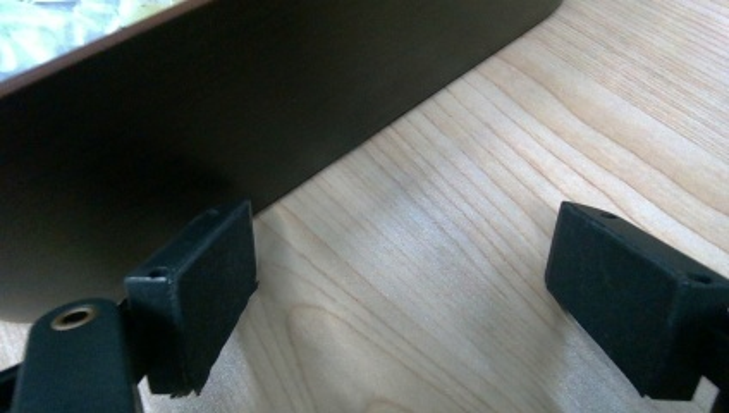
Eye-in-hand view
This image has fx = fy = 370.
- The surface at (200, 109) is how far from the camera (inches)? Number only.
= 2.8
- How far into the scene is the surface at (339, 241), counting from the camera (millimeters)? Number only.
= 107
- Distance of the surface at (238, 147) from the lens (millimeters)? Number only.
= 84
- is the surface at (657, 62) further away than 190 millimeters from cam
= no
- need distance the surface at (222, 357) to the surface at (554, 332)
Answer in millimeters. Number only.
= 85
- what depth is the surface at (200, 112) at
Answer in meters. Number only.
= 0.071
